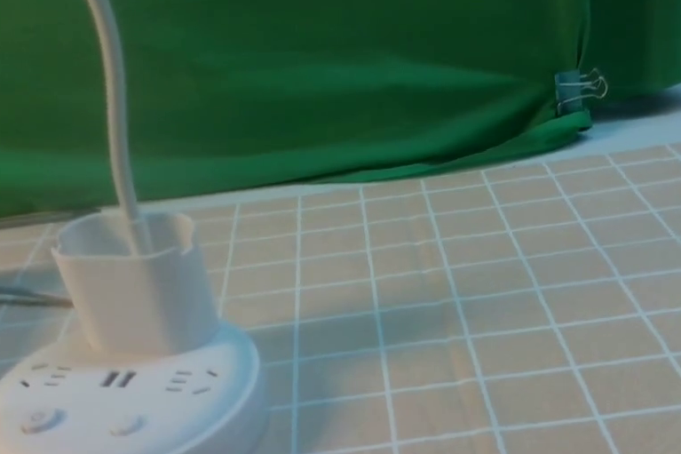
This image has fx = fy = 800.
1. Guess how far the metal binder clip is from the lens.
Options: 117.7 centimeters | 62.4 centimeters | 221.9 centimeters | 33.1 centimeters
62.4 centimeters
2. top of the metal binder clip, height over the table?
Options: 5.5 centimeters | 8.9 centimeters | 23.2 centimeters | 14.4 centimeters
5.5 centimeters
